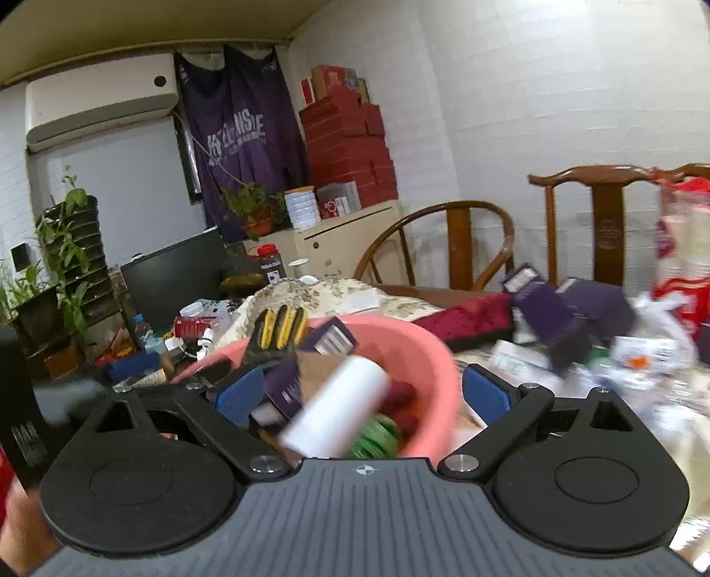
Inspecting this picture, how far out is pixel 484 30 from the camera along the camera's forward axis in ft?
3.366

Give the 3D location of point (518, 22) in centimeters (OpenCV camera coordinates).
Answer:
(60.9, -106.0, 91.0)

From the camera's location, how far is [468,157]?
53.96 inches

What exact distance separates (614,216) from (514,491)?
3.314 ft

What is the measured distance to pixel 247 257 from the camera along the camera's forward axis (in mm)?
1220

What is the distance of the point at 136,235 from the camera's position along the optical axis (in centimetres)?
135.1

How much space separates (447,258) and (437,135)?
23.43 inches

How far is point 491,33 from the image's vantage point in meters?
1.012

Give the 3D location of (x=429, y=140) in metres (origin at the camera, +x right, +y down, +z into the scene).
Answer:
(0.302, -0.702, 1.467)

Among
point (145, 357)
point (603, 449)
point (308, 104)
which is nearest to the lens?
point (603, 449)

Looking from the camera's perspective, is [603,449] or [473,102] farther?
[473,102]

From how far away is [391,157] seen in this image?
1.633 meters

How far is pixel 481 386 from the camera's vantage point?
0.109m

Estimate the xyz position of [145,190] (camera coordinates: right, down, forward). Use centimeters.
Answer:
(-111.9, -49.1, 136.3)

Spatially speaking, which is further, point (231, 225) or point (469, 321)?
point (231, 225)

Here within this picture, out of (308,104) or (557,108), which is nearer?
(557,108)

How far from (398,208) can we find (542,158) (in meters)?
0.753

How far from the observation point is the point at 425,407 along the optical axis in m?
0.313

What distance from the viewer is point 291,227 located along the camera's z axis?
1.405 meters

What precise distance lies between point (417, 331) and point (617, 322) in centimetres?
24.7

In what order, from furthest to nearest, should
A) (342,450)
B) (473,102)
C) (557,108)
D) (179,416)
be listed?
(473,102) > (557,108) > (342,450) > (179,416)

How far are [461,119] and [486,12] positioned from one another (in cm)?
53.5

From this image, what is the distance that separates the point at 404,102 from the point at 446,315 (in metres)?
1.330
